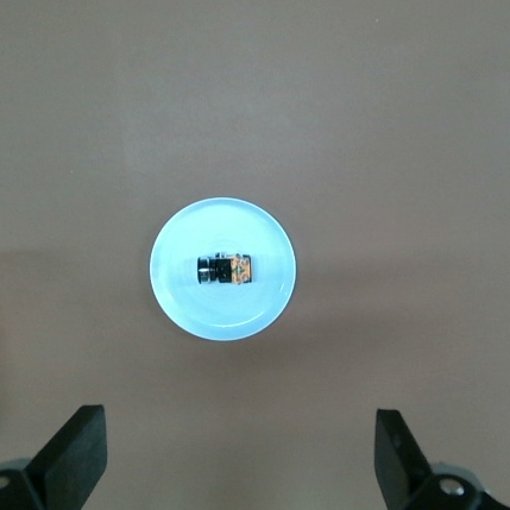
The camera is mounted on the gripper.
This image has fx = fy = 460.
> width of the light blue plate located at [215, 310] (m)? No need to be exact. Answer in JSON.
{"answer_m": 0.19}
